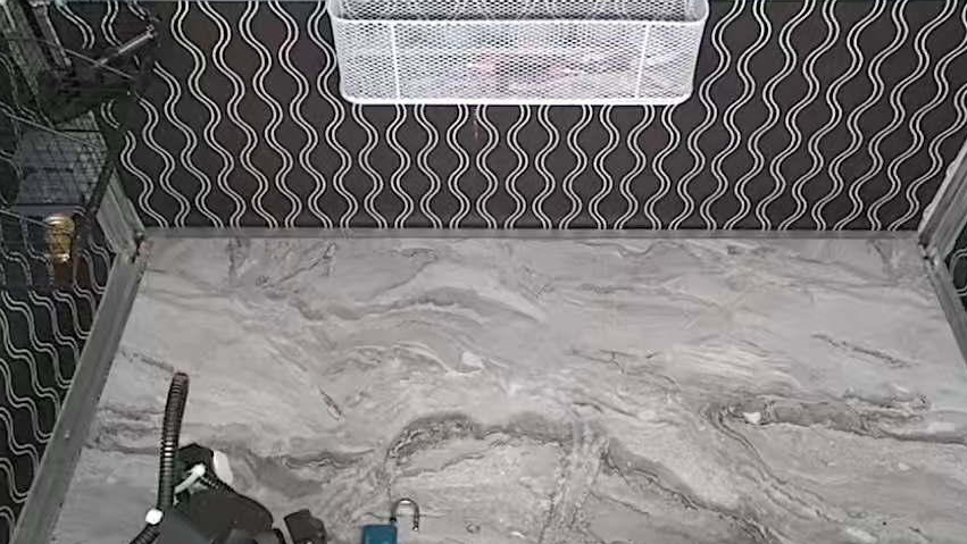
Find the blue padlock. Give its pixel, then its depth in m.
(385, 542), 0.923 m
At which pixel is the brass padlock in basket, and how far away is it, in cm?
(57, 224), 82.3 cm
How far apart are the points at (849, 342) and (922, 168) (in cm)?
28.0
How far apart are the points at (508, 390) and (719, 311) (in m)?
0.31
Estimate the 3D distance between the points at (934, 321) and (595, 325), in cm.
45.2
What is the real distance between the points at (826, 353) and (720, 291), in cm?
15.9
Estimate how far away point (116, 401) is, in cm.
104.3
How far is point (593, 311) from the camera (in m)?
1.14
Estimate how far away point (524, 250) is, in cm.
120.2
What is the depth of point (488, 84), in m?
0.91
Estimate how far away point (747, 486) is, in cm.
97.6
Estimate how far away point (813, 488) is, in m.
0.98
